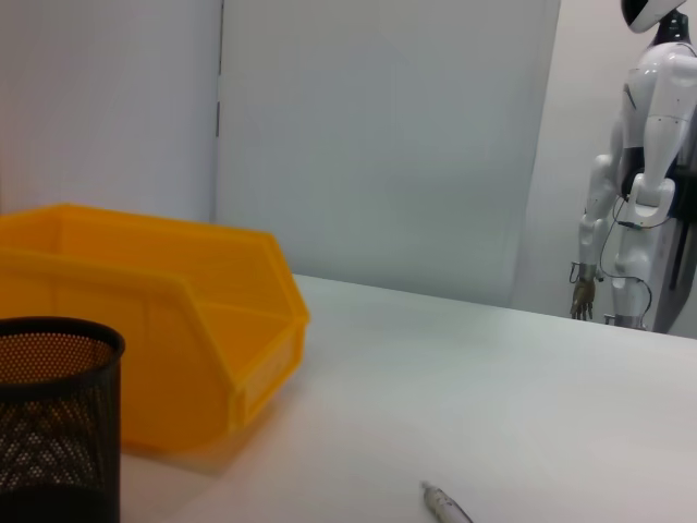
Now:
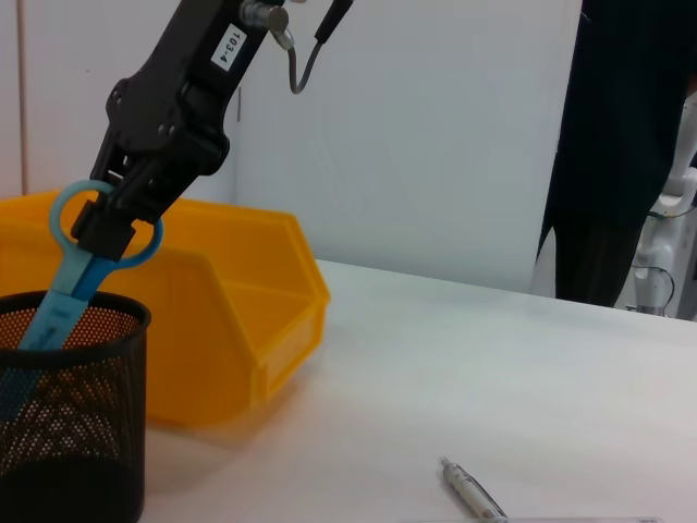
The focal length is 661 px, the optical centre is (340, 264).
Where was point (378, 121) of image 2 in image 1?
[357, 137]
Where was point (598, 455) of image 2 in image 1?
[577, 475]
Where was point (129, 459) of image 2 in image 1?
[102, 490]
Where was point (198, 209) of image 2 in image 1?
[175, 229]
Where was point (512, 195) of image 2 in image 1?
[490, 210]
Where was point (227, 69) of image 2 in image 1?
moved
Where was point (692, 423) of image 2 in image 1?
[669, 439]
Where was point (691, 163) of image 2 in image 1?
[666, 175]
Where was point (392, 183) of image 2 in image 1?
[372, 198]
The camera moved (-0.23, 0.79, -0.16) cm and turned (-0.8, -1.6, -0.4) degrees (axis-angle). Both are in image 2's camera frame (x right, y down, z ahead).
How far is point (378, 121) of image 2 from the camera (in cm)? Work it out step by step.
In image 1: (357, 137)
Lens distortion: small
Corrected for the turn = (357, 137) rotated by (0.8, 1.6, 0.4) degrees = (376, 127)
Disparity in y = 127 - 121 = 6 px, too small to triangulate
Estimated depth ≈ 82.4 cm
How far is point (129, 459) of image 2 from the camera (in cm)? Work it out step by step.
In image 1: (102, 490)
Lens distortion: small
Corrected for the turn = (102, 490) rotated by (0.8, 1.6, 0.4) degrees = (122, 476)
Disparity in y = 476 - 459 = 17 px
Pixels from centre = 476 - 264 = 212 px
Depth = (focal length · move down - pixels from centre · move ahead) / disparity = (661 · 0.79 - 212 · (-0.16)) / 17 = (522.19 - (-33.92)) / 17 = 556.11 / 17 = 32.7 cm
